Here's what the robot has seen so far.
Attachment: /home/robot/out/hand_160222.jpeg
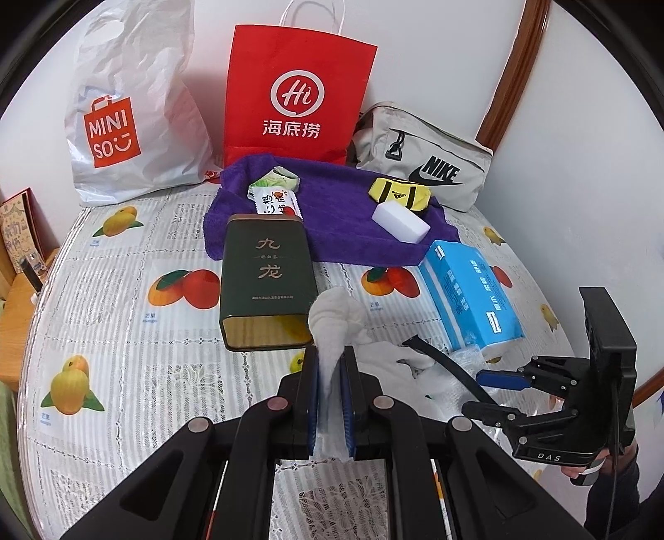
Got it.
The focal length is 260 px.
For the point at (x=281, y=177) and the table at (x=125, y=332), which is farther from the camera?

the point at (x=281, y=177)

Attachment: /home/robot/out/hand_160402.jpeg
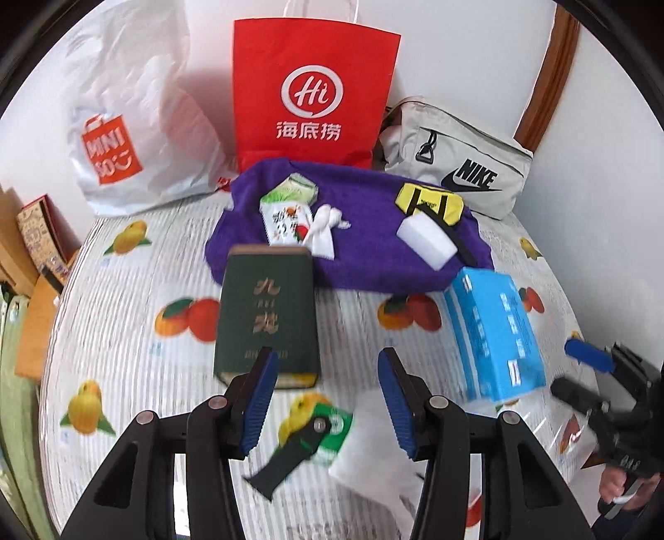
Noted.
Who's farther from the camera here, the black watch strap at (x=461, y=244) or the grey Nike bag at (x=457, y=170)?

the grey Nike bag

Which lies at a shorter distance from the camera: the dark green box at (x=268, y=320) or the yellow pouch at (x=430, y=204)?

the dark green box

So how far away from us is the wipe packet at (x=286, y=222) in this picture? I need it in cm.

29.5 centimeters

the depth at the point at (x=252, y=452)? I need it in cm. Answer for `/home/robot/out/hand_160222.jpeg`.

5.6 centimeters

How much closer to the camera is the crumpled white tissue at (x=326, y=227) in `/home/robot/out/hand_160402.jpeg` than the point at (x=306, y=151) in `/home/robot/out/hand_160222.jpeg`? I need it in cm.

9.4 centimeters

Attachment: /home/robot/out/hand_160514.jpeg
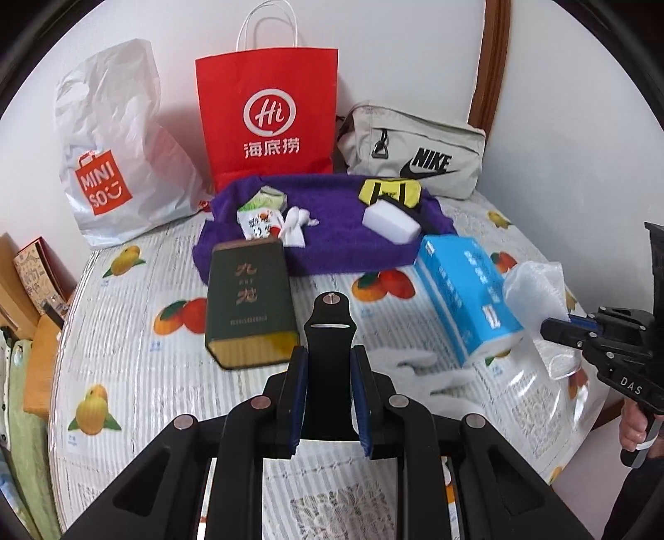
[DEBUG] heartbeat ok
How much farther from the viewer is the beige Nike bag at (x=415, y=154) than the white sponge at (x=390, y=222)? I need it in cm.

7.8 centimeters

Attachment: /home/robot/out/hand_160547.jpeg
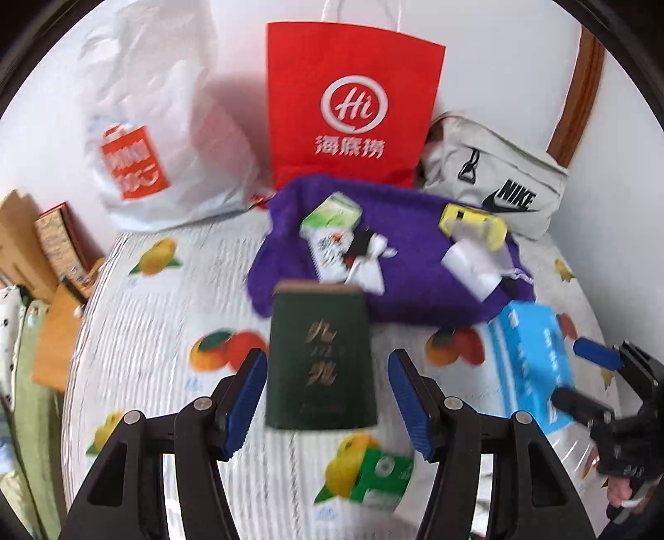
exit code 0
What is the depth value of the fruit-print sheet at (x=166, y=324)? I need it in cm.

24.2 centimeters

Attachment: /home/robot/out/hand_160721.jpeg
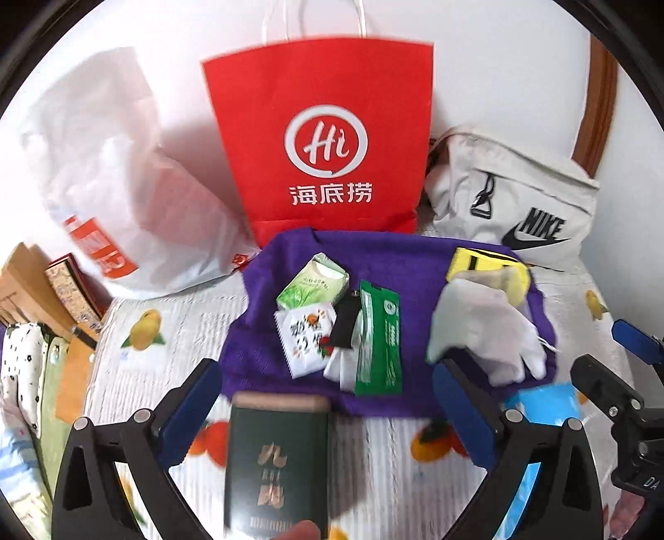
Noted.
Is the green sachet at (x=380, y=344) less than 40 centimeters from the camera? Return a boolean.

true

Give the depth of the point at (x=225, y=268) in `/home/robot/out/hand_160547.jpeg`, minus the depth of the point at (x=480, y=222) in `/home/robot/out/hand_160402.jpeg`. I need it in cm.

-13.5 centimeters

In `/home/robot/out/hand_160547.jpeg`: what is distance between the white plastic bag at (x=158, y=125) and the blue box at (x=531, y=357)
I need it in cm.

45.2 centimeters

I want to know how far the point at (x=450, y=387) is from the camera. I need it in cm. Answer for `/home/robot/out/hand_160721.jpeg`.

9.2 centimeters

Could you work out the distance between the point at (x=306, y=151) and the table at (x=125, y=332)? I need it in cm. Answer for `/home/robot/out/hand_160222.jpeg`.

39.2 centimeters

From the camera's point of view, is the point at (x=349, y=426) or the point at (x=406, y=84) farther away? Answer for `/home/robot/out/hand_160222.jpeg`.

the point at (x=406, y=84)

